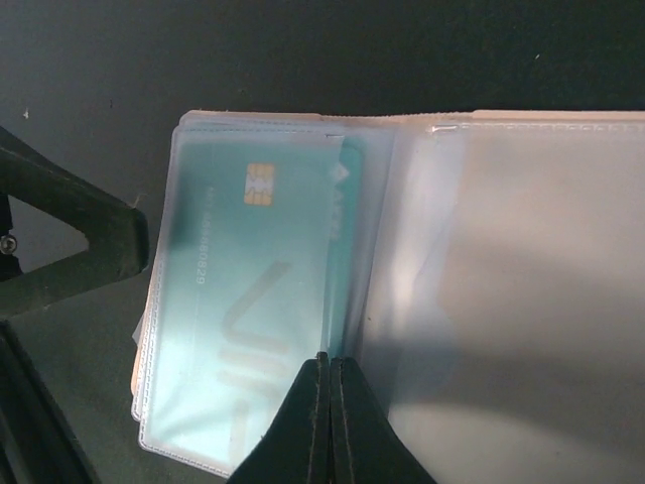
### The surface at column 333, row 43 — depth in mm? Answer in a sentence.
I'd say 112 millimetres.

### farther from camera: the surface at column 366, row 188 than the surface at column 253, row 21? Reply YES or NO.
NO

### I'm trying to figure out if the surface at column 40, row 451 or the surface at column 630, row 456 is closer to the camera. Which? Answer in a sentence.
I'd say the surface at column 630, row 456.

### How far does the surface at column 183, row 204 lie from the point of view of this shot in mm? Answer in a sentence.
It's about 110 millimetres away.

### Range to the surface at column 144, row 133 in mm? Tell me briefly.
Maybe 161 millimetres.

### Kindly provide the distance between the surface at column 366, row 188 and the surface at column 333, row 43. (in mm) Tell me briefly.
Roughly 50 millimetres.

